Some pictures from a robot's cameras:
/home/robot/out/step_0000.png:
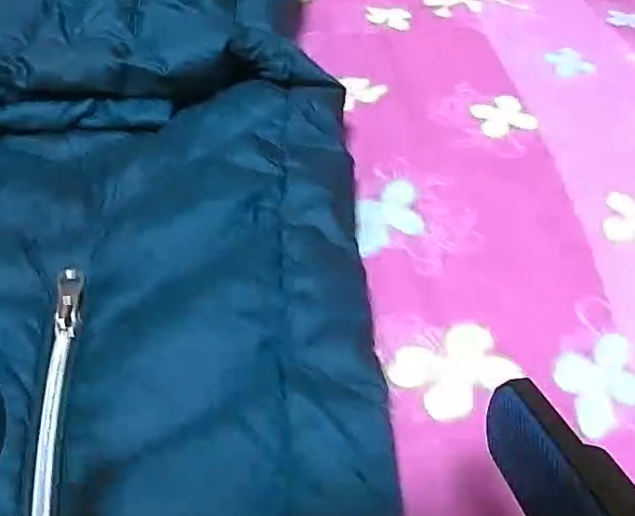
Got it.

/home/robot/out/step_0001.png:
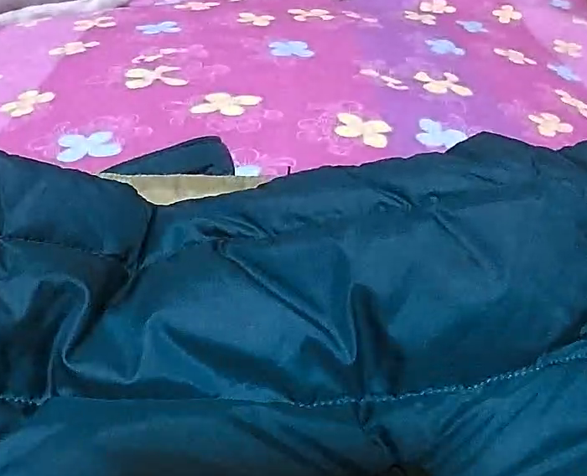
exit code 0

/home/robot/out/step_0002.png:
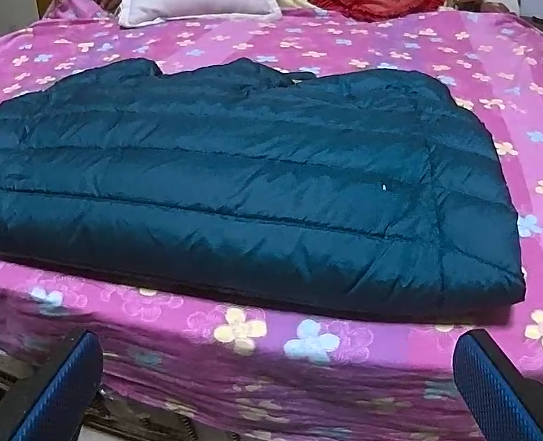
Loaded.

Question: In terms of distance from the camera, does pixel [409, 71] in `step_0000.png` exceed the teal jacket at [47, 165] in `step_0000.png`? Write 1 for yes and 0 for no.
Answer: 1

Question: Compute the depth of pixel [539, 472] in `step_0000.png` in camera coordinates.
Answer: It's 9.1 cm away.

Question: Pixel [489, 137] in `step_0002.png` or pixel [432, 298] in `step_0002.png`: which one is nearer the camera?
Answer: Looks like pixel [432, 298] in `step_0002.png`.

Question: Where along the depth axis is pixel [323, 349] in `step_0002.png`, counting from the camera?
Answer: It's about 31.1 cm away.

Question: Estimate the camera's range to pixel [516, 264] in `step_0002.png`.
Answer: The depth is 27.8 cm.

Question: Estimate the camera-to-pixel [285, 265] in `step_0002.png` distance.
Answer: It's 30.5 cm away.

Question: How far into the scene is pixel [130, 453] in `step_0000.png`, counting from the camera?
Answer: Maybe 14.6 cm.

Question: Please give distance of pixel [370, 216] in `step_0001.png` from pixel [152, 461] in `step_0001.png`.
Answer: Just about 7.8 cm.

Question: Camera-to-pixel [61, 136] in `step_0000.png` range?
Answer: Approximately 25.1 cm.

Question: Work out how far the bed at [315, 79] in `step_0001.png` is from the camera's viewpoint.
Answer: About 36.6 cm.

